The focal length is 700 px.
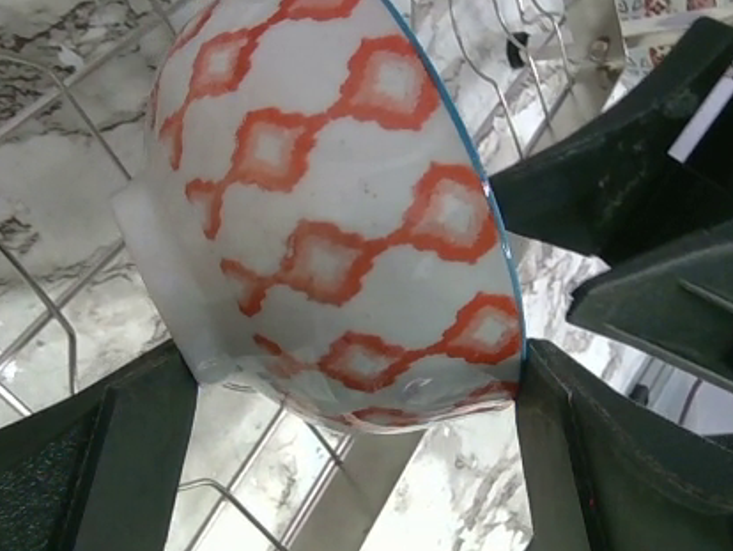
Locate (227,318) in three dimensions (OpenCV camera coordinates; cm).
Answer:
(-2.5, 0.8, 12.7)

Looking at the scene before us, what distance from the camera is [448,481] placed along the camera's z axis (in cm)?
42.0

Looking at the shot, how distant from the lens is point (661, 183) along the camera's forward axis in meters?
0.27

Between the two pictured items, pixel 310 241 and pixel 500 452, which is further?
pixel 500 452

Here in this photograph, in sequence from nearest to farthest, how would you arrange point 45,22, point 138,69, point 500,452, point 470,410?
point 470,410 → point 45,22 → point 138,69 → point 500,452

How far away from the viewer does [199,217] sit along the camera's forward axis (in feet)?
0.40

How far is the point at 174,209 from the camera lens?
0.12 meters

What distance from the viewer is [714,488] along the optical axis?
0.07 meters

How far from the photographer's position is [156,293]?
0.13 metres

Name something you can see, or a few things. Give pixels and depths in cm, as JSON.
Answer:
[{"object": "small bowl", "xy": [337, 188], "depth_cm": 11.1}]

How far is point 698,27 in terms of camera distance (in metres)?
0.26

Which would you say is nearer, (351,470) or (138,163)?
(138,163)

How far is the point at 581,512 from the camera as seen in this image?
100 millimetres

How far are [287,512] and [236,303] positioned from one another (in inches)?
8.45

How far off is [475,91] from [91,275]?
265 millimetres

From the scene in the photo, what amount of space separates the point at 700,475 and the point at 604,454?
1.6cm

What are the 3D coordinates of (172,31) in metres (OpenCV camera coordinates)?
(-0.069, -0.087, 0.249)

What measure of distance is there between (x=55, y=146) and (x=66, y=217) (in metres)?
0.02
